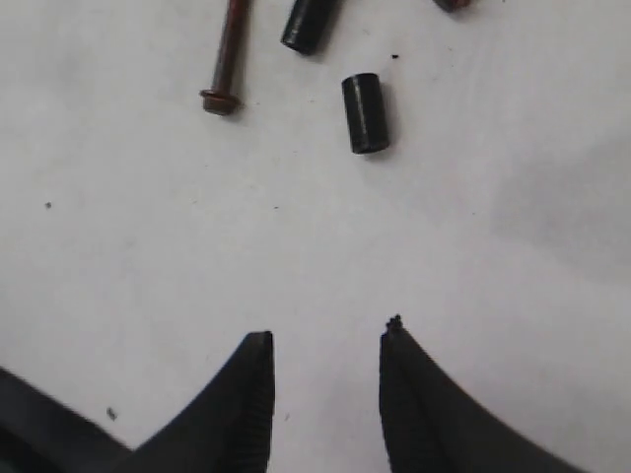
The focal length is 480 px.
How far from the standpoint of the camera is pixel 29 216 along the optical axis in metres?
0.334

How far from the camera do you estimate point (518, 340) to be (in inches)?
8.42

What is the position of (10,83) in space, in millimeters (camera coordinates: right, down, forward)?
(-217, -93, 342)

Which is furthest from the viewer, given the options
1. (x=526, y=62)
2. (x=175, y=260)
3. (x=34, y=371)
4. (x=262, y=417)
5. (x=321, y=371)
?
(x=34, y=371)

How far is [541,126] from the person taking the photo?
0.692ft

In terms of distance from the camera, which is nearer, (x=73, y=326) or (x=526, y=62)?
(x=526, y=62)

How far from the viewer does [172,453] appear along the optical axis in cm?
7.1

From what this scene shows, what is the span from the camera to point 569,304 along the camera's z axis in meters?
0.206

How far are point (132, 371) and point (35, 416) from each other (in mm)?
92

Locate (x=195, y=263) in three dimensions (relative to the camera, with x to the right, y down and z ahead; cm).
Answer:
(-7.2, 2.8, 28.0)

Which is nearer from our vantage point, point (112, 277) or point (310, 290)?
point (310, 290)

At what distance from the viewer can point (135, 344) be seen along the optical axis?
0.975 feet

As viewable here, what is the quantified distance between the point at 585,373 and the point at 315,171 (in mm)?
151

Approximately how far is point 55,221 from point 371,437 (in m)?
0.241

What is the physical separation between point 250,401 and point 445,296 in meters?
0.156

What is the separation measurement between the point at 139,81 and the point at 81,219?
0.096 meters

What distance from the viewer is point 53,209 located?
324mm

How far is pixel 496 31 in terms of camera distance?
0.219 m

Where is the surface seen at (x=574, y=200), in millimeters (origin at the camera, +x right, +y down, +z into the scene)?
(106, -6, 206)

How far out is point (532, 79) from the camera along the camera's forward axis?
21.3cm

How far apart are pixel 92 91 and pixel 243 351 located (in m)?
0.268

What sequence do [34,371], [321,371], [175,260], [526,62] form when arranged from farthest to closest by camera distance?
[34,371] → [175,260] → [321,371] → [526,62]
